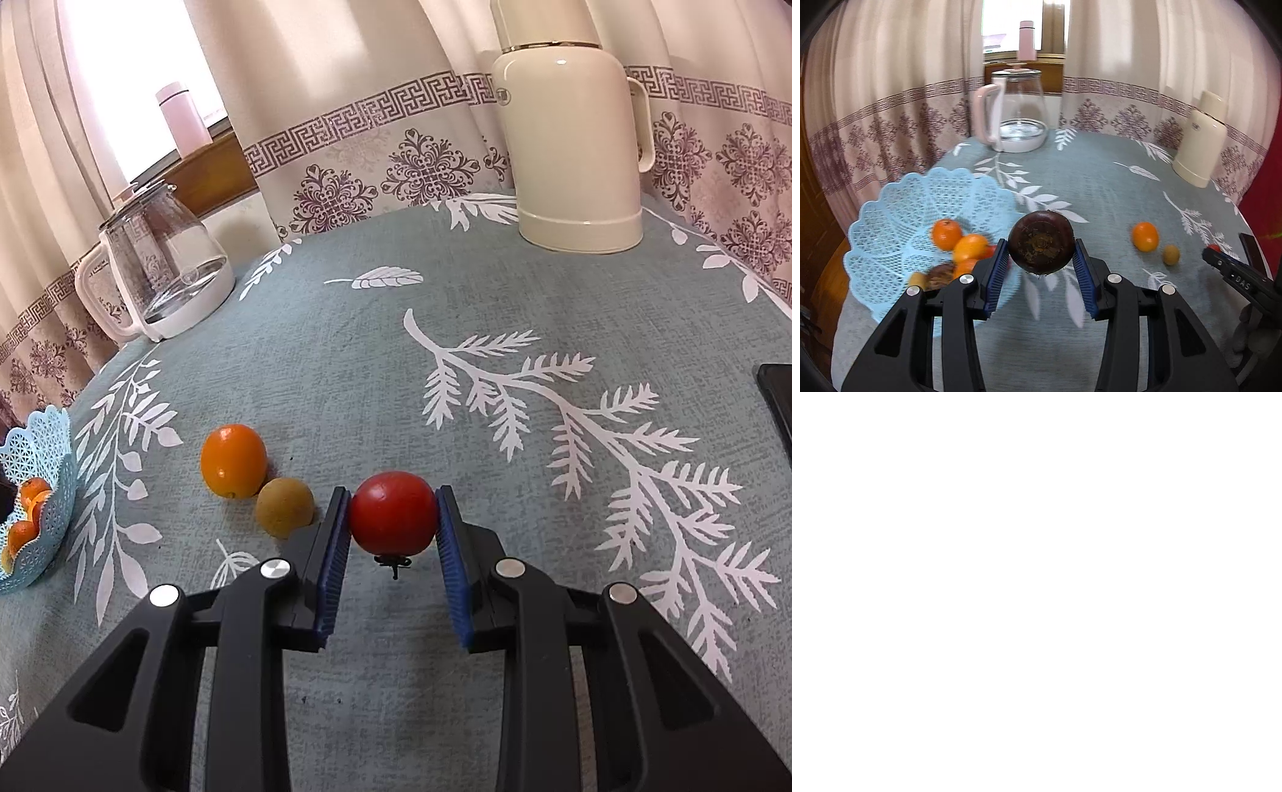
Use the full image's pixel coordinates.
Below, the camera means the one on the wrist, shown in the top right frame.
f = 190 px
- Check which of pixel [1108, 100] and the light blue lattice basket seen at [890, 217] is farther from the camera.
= pixel [1108, 100]
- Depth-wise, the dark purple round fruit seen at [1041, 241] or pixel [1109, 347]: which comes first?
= pixel [1109, 347]
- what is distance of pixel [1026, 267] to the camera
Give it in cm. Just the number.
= 11.0
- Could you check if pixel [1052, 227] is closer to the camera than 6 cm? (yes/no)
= no
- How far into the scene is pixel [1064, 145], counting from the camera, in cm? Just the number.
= 45.3
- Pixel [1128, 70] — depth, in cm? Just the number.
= 43.6
